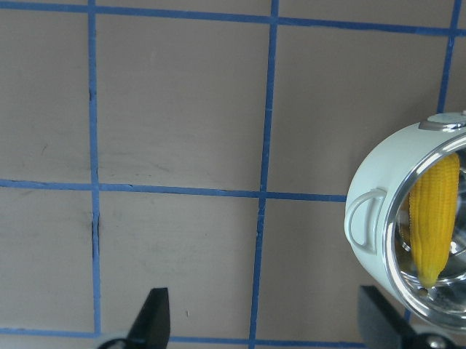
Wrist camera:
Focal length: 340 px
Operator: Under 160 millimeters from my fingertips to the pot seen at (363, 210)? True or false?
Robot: False.
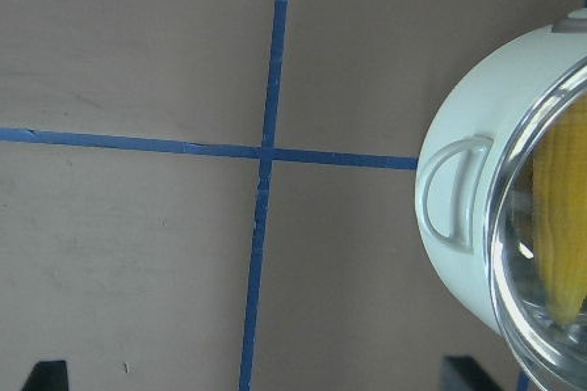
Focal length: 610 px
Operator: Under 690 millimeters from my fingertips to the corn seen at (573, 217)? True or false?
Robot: True.
